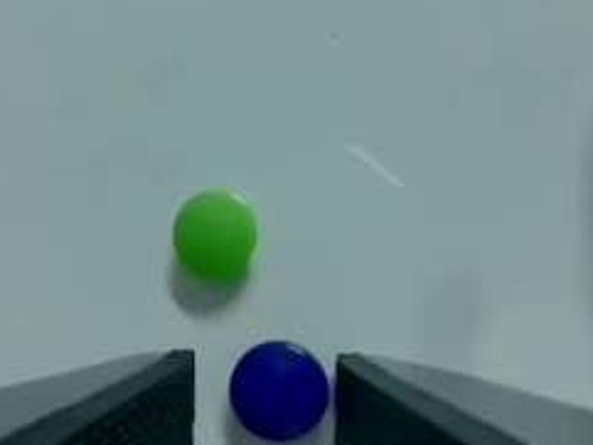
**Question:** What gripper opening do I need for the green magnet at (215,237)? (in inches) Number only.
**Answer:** 1.1

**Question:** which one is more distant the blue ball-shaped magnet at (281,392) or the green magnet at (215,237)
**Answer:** green magnet

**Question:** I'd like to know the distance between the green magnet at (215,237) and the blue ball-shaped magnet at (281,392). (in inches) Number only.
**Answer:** 2.0

